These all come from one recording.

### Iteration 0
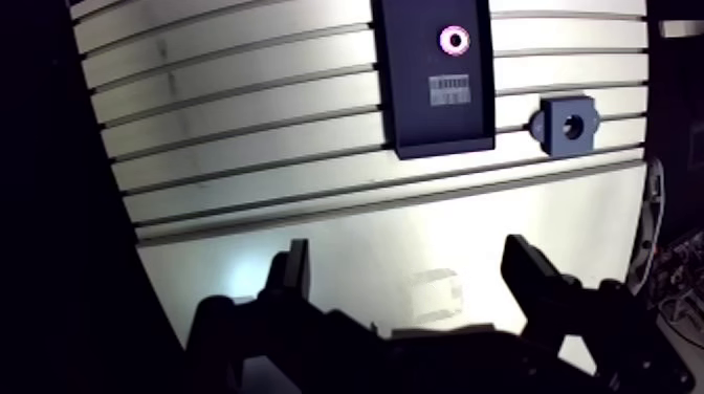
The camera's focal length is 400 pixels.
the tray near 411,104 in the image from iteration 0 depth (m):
0.47

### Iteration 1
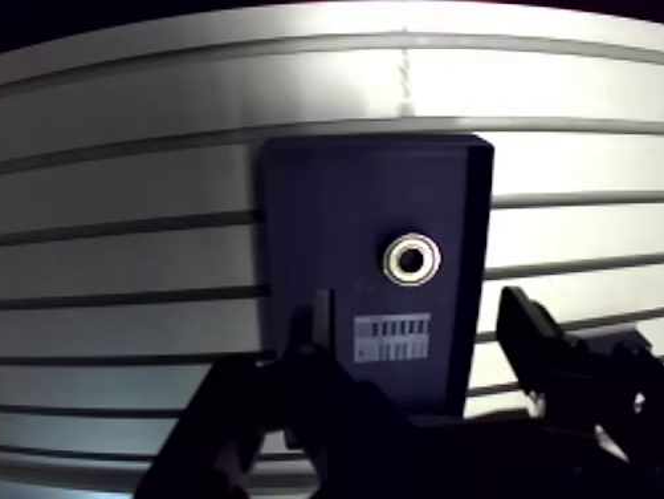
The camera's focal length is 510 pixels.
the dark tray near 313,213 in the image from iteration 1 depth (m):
0.30

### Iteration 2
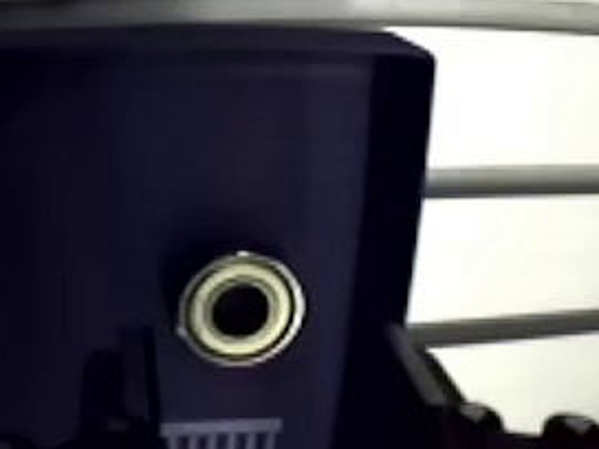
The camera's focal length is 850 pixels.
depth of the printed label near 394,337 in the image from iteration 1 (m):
0.33
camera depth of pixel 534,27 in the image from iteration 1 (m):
0.27
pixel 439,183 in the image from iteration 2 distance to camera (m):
0.25
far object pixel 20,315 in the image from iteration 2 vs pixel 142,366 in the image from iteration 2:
pixel 20,315 in the image from iteration 2
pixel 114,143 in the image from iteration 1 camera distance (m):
0.28
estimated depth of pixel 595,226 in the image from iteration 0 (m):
0.54
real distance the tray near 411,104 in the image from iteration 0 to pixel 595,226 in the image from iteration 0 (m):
0.37
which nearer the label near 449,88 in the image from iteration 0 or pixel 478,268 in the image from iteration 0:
label near 449,88 in the image from iteration 0
